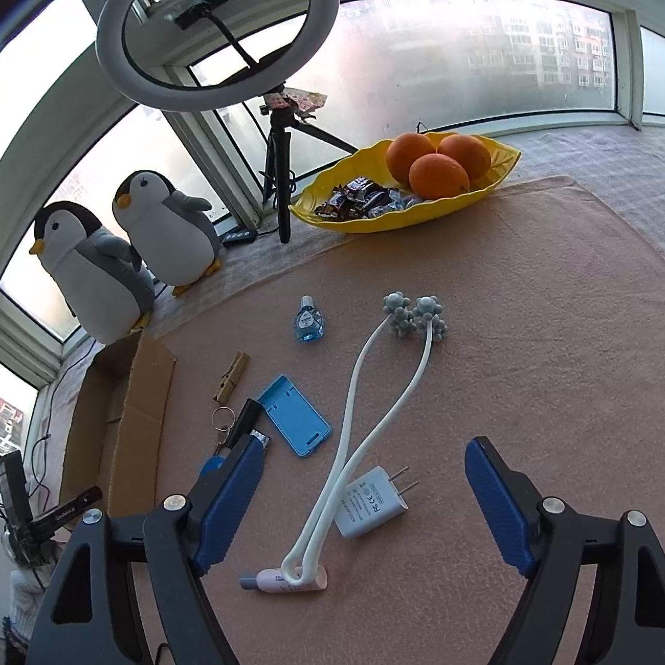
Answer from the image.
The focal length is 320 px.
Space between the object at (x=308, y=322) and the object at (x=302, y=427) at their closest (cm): 3.8
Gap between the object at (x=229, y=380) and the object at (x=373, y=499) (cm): 16.8
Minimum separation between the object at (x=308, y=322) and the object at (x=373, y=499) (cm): 14.6
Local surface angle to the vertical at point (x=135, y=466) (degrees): 4
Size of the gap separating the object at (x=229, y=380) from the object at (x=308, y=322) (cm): 6.2
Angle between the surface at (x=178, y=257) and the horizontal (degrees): 85
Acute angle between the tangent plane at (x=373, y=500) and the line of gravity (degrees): 89
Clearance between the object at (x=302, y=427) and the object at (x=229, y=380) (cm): 4.1
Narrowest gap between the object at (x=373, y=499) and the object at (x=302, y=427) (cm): 5.5
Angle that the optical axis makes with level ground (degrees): 48
